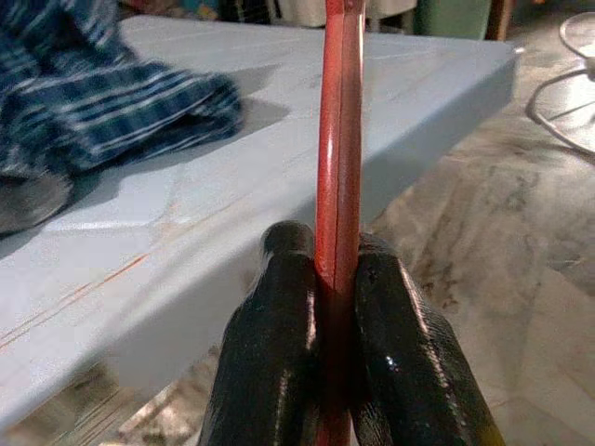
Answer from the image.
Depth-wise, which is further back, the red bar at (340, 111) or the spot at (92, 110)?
The spot at (92, 110) is more distant.
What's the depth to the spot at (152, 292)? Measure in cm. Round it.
The camera is 17 centimetres from the spot at (152, 292).
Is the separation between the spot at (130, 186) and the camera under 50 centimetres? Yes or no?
Yes
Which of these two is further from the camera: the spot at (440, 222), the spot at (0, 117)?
It would be the spot at (440, 222).
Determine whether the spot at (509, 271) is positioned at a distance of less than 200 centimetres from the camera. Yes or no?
Yes
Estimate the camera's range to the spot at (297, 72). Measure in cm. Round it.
Depth: 37 centimetres.
